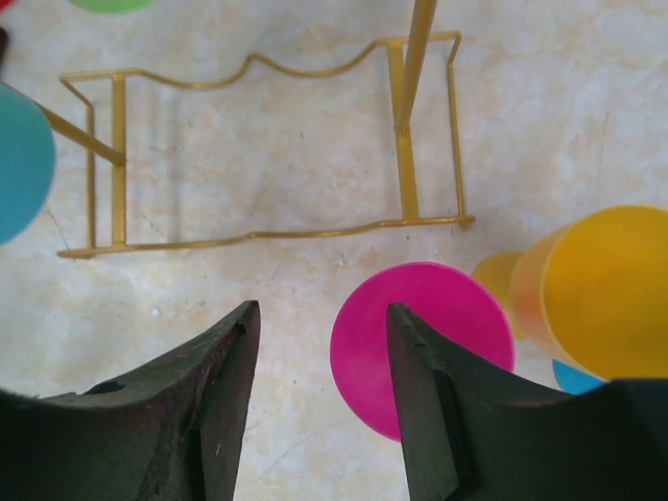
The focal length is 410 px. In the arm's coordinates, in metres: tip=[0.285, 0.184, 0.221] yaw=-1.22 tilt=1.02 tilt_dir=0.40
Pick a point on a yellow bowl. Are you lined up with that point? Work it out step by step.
Yellow bowl: pixel (590, 284)
Going straight down, the gripper lands at: (332, 310)
Error right in the picture ~ 0.156 m
Error up in the picture ~ 0.017 m
Picture right, in the arm's axes = (cos(yaw), sin(yaw)) = (cos(-1.22), sin(-1.22)) = (0.344, -0.939)
Picture up, in the arm's axes = (-sin(yaw), cos(yaw)) = (0.939, 0.344)
Move = error right * picture right + error up * picture up = 0.156 * (0.344, -0.939) + 0.017 * (0.939, 0.344) = (0.070, -0.141) m
New position = tip + move = (0.285, 0.184) + (0.070, -0.141) = (0.355, 0.043) m
Length of the move = sqrt(0.070**2 + (-0.141)**2) = 0.157 m
Lined up (within 0.02 m)? 0.157 >= 0.02, so no
